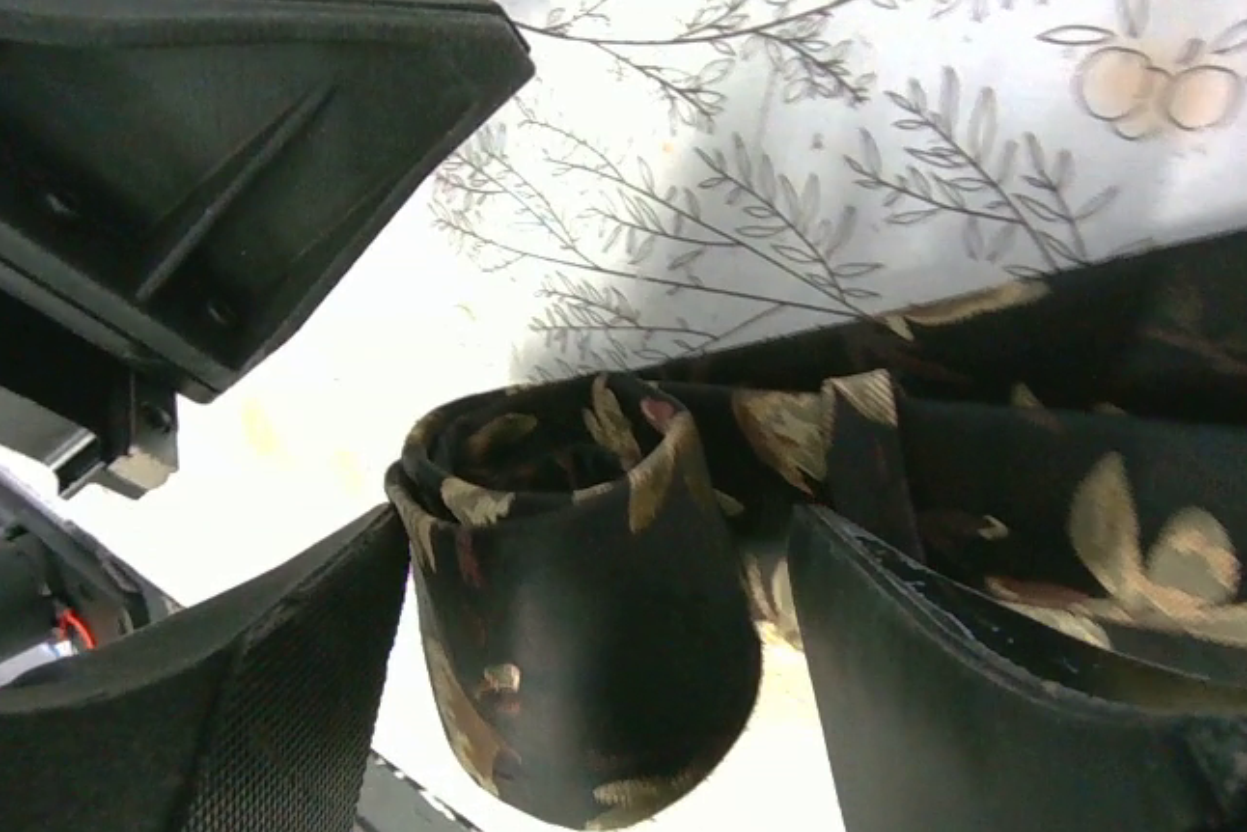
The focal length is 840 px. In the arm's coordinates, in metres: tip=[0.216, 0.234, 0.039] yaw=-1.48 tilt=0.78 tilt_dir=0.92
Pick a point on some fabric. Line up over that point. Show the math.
Fabric: at (1110, 433)
Going straight down, the gripper lands at: (599, 521)
Error right in the image: about 0.073 m
Error up in the image: about 0.028 m
Image right, in the arm's axes = (cos(yaw), sin(yaw)) = (cos(-1.48), sin(-1.48)) = (0.091, -0.996)
Image up, in the arm's axes = (-sin(yaw), cos(yaw)) = (0.996, 0.091)
Move = error right * image right + error up * image up = 0.073 * (0.091, -0.996) + 0.028 * (0.996, 0.091) = (0.035, -0.070) m
Target = tip + move = (0.216, 0.234) + (0.035, -0.070) = (0.251, 0.164) m
Distance to move = sqrt(0.035^2 + (-0.070)^2) = 0.078 m
Lined up before the move (within 0.02 m)? 0.078 >= 0.02, so no
